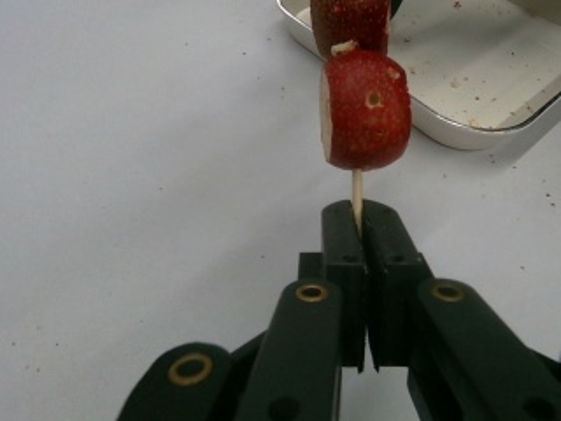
Prompt: farther from camera: the skewer at pixel [358, 190] or pixel [176, 264]?
Response: Pixel [176, 264]

Prompt: Pixel [188, 307] is less than 6 cm from camera, true? (Y/N)
Response: N

Prompt: Using depth, how far is pixel [90, 327] from the skewer at pixel [358, 190], in cm?
Response: 9.6 cm

